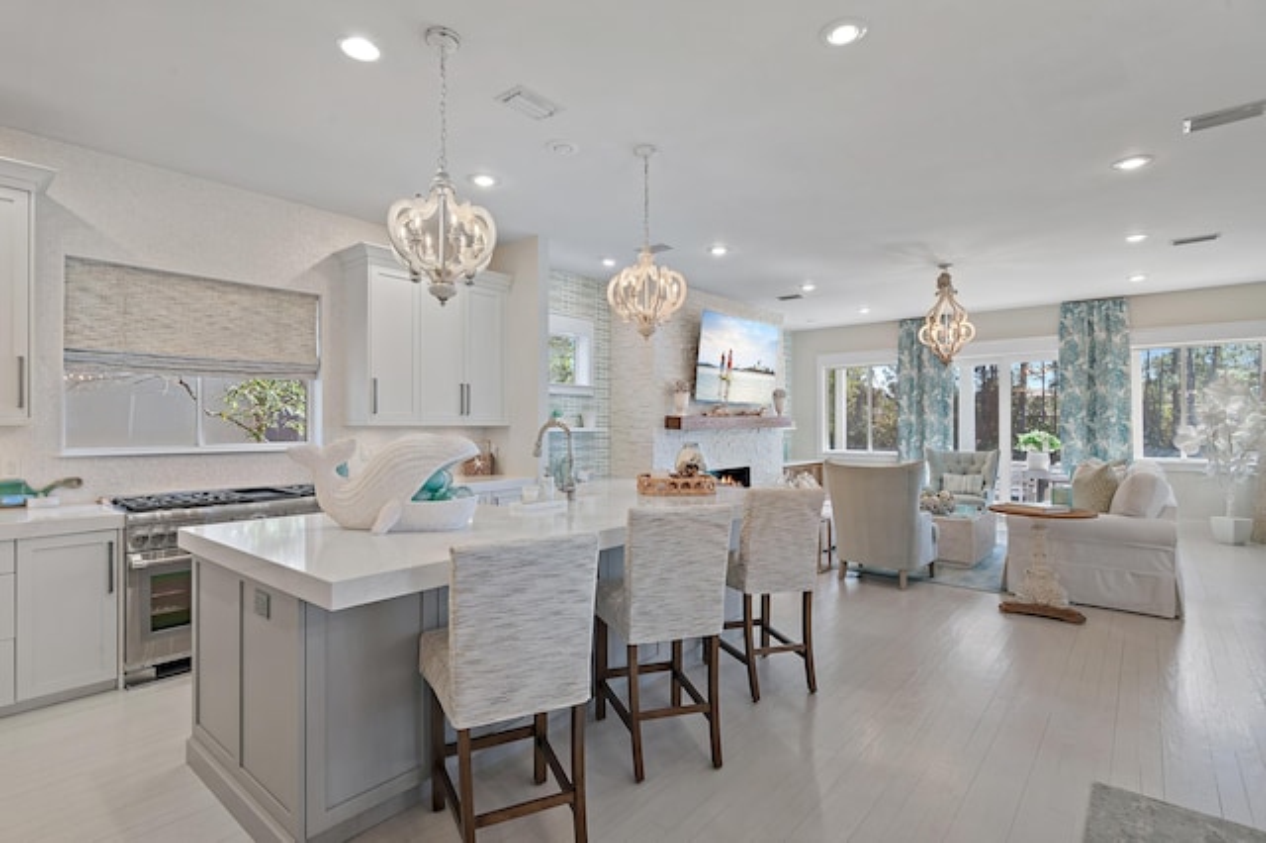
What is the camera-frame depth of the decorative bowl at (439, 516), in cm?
225.0
